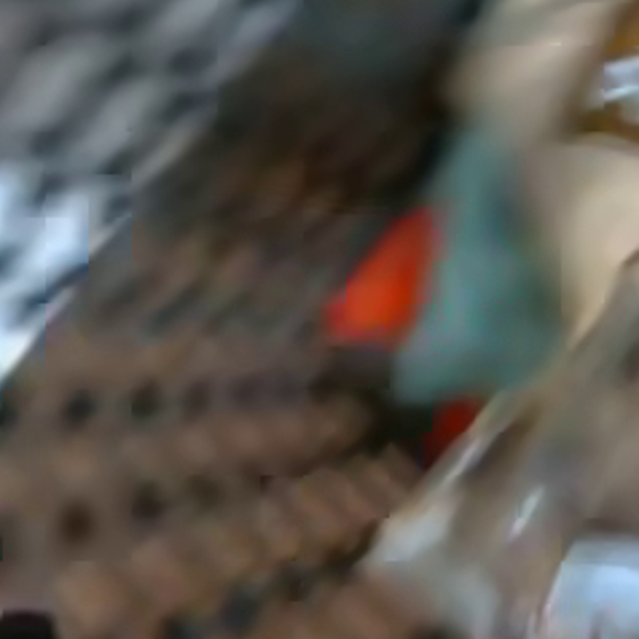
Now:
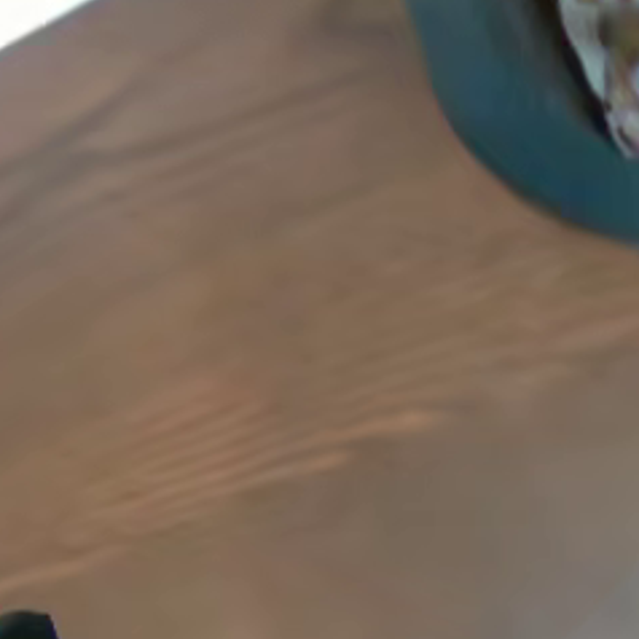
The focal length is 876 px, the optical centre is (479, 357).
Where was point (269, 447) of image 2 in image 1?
out of view
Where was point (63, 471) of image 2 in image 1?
out of view
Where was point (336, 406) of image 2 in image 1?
out of view
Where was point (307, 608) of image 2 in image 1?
out of view
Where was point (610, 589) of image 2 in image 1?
out of view
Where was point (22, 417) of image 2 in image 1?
out of view
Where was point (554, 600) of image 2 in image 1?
out of view
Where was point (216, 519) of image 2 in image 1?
out of view
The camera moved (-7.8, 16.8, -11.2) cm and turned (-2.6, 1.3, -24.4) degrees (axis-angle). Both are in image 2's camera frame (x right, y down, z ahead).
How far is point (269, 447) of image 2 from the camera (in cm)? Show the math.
Match in image 1: out of view, so can't triangulate
Depth by eye ≈ 50.7 cm
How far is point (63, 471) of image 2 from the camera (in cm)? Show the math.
Match in image 1: out of view, so can't triangulate
Depth by eye ≈ 54.0 cm
